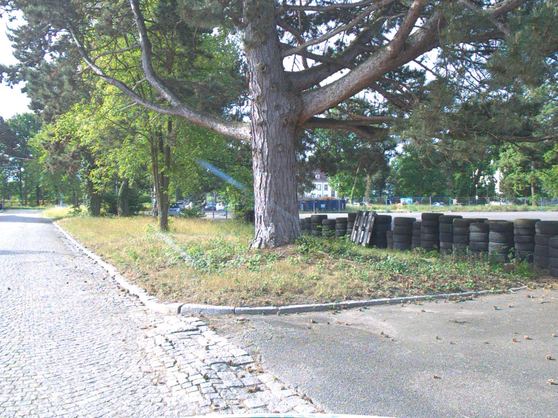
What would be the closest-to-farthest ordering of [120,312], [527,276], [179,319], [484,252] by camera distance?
[179,319]
[120,312]
[527,276]
[484,252]

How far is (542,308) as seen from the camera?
312 inches

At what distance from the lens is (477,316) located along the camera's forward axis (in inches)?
288

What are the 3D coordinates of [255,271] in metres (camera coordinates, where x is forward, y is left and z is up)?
(9.44, 0.40, -0.99)

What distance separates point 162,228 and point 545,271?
14738 millimetres

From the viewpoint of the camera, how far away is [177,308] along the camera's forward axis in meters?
7.88

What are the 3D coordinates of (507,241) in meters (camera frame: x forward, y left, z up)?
(13.54, -5.43, -0.75)

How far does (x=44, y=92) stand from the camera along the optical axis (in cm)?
1704

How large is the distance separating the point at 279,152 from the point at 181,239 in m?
7.62

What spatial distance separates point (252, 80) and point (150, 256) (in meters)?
4.75

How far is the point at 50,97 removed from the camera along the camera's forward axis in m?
17.0

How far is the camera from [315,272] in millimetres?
9272

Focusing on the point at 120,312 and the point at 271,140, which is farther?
the point at 271,140

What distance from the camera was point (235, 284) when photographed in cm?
846

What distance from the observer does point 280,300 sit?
7.97 meters

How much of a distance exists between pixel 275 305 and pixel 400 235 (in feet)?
33.4

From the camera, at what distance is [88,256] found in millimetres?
17087

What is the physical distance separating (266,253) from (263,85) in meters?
3.34

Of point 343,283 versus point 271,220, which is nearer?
point 343,283

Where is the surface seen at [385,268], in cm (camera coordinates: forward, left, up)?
(966, -182, -96)

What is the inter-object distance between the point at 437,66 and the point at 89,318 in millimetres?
5914

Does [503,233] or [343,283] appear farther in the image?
[503,233]

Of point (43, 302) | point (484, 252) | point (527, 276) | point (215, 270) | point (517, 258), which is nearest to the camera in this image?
point (43, 302)
